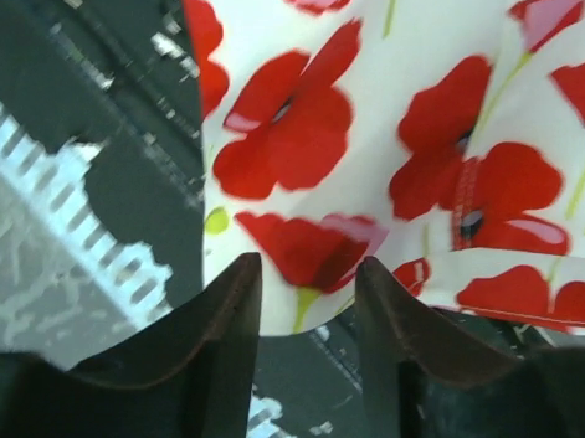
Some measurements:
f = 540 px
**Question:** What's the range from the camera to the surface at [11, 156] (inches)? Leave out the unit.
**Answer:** 9.6

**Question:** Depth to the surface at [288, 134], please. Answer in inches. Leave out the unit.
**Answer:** 7.1

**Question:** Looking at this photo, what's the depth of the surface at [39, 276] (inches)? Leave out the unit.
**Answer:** 10.1

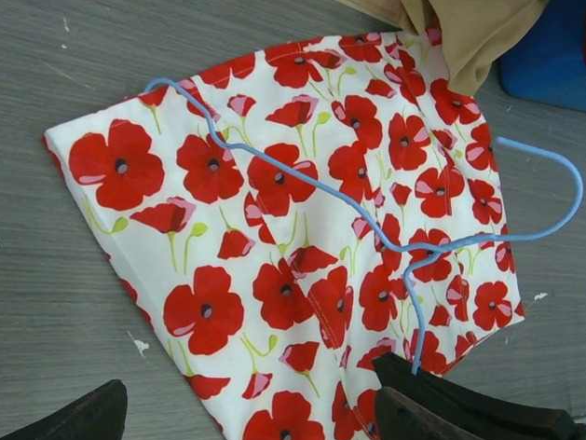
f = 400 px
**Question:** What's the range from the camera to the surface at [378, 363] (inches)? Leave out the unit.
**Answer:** 12.4

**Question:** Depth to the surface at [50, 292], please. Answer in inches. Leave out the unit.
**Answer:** 10.4

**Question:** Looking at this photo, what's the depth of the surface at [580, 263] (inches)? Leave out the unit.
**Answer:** 23.0

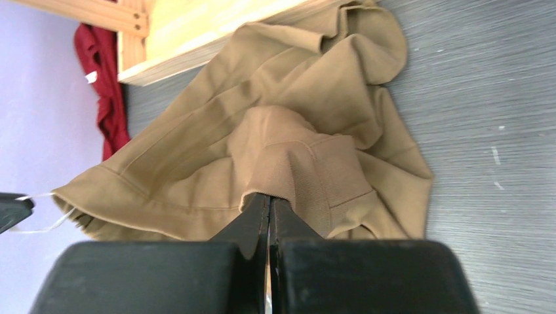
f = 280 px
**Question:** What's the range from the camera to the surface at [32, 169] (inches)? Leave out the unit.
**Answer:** 24.6

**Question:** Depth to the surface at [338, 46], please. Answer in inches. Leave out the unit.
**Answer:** 10.6

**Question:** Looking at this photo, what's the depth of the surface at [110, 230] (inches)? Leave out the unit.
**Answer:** 10.1

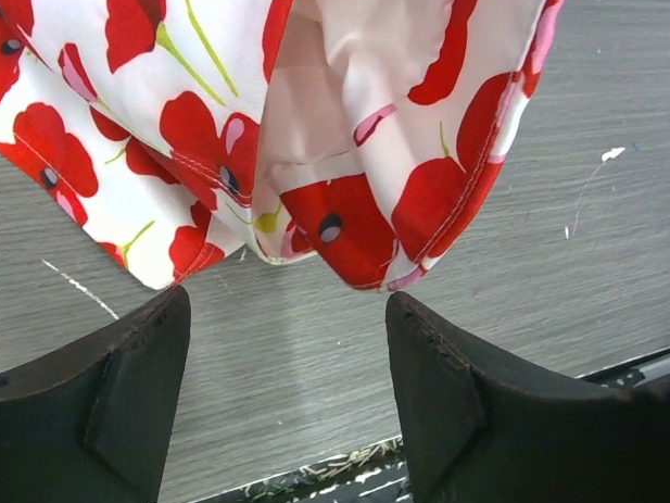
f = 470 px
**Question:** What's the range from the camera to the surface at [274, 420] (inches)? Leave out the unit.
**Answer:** 9.4

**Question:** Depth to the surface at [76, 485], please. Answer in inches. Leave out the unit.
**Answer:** 2.7

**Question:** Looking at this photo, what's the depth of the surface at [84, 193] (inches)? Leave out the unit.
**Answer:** 8.6

